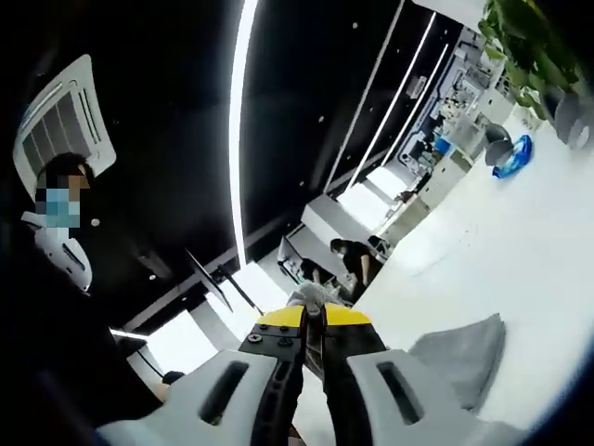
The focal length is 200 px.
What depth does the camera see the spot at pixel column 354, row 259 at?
2.43 meters.

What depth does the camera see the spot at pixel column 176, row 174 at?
1.94 meters.

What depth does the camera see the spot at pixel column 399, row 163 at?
6.01 meters.

